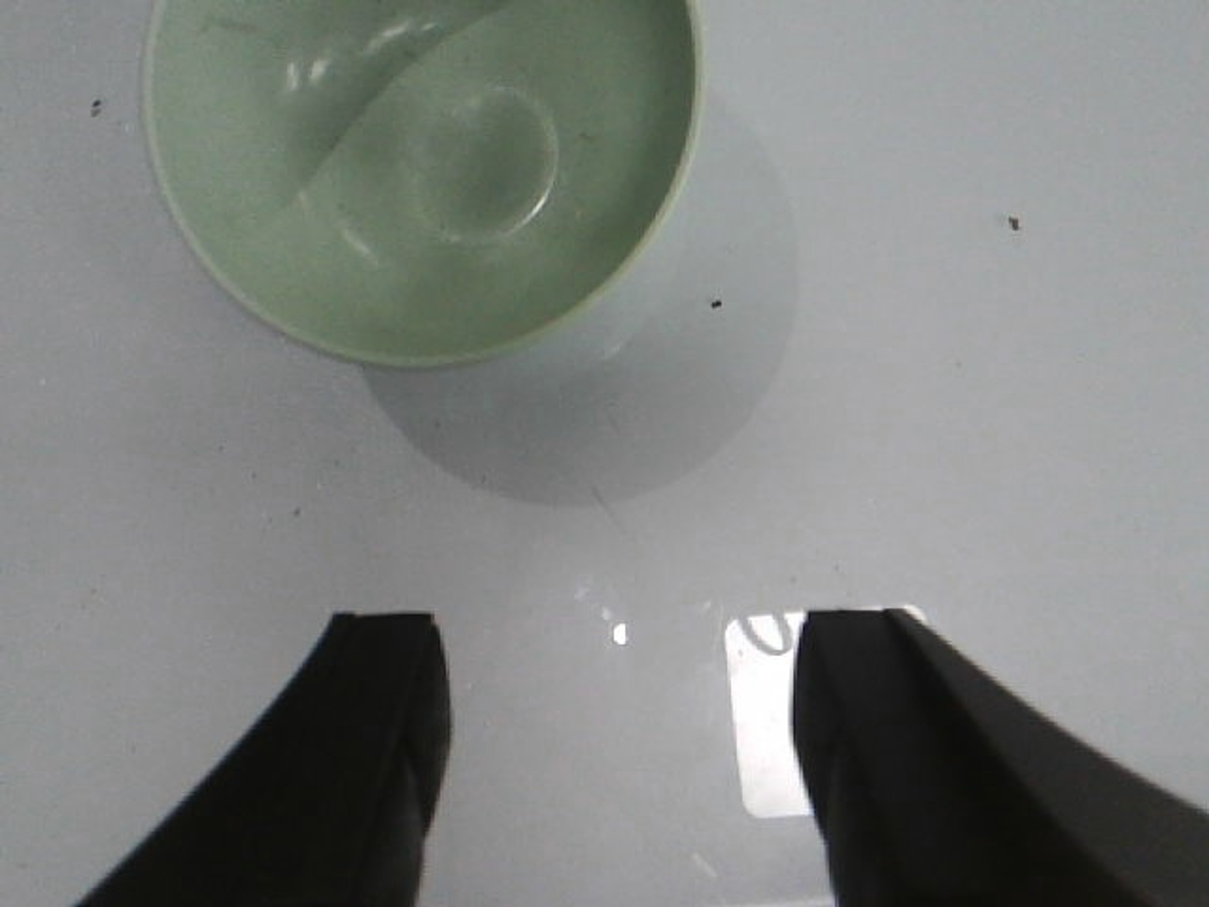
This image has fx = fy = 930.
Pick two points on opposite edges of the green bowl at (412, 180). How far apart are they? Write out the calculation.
Actual size ≈ 12.7 cm
Opposite edges: (161, 182), (679, 182)
Size in pixels = 679 - 161 = 518 px
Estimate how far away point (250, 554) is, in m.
0.28
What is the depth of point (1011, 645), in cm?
27.2
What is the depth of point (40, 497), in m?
0.29
